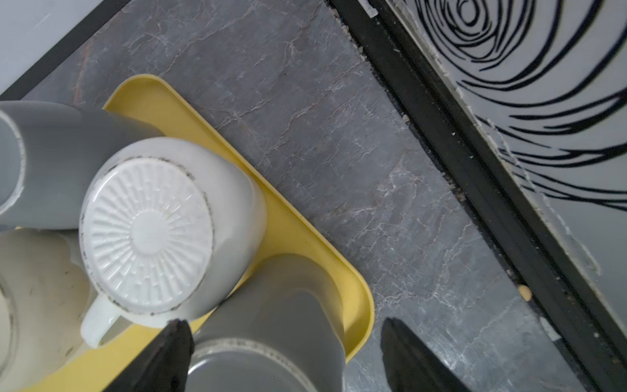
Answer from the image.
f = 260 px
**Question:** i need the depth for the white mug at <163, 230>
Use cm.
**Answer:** approx. 11.9 cm

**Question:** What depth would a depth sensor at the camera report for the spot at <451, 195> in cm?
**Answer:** approx. 20.1 cm

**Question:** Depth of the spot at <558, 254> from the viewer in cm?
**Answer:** approx. 24.1 cm

